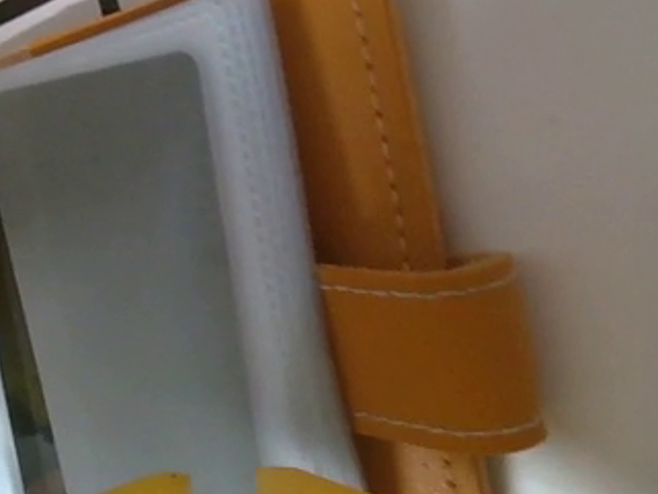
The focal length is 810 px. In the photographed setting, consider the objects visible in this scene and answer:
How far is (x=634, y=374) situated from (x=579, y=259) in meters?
0.014

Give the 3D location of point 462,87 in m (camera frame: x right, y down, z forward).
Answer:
(0.016, -0.019, 0.101)

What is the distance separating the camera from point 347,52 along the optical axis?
0.321 feet

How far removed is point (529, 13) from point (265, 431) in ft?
0.200

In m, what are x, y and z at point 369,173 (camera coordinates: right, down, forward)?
(0.005, -0.009, 0.099)

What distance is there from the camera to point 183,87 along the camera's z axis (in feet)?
0.332

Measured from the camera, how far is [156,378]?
0.375ft

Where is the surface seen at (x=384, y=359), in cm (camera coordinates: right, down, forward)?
(0.6, 1.3, 9.8)

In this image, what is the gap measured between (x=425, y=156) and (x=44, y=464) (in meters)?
0.083

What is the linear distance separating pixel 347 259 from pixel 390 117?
0.060ft

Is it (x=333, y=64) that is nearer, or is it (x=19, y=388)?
(x=333, y=64)

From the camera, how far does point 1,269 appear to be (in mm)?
127

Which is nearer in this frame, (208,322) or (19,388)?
(208,322)

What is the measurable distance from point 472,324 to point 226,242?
0.104ft

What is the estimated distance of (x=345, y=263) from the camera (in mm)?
103

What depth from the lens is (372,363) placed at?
0.099 meters

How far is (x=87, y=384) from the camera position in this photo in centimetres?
12.2

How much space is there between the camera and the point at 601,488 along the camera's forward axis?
104 millimetres

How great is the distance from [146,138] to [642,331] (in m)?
0.065

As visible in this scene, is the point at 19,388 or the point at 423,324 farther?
the point at 19,388

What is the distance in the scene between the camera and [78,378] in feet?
0.402
